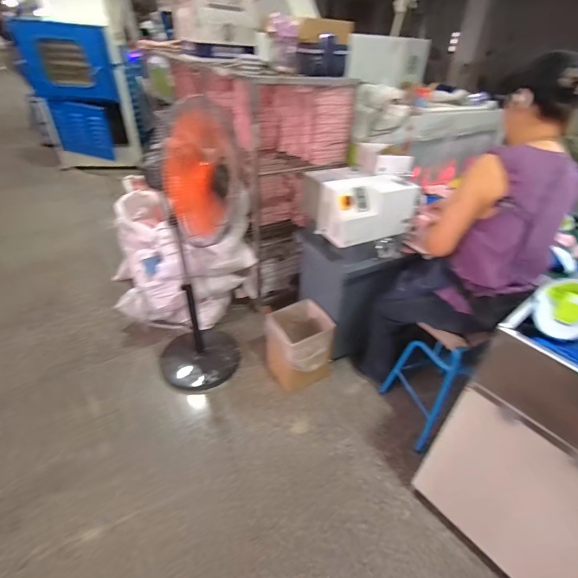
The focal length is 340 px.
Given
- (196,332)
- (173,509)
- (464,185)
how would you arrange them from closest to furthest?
(464,185) < (173,509) < (196,332)

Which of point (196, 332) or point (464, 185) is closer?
point (464, 185)

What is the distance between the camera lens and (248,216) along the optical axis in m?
1.82

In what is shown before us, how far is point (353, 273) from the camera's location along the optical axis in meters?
1.53

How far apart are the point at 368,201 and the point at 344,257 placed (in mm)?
260

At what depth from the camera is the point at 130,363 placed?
186.0 centimetres

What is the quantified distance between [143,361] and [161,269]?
51.0cm

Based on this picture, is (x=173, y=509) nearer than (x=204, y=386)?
Yes

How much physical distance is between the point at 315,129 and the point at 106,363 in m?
1.67

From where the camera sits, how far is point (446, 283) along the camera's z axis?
1257 millimetres

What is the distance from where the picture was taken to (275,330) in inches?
66.10

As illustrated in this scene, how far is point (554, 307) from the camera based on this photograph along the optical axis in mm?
881

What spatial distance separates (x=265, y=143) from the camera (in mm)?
1995

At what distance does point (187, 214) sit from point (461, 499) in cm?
148.6

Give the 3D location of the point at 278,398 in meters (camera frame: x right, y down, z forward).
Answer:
(-0.046, 0.534, 1.625)

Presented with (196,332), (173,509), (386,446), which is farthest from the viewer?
(196,332)

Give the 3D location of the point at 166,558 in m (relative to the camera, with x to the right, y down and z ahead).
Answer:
(-0.420, 0.930, 1.157)

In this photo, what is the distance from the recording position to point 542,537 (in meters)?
0.98

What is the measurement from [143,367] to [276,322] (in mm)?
768

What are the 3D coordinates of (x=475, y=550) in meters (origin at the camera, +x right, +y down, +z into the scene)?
(0.684, 0.956, 1.143)

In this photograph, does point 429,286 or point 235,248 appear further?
point 235,248

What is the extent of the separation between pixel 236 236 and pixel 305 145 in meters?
0.63

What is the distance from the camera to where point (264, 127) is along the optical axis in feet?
6.35
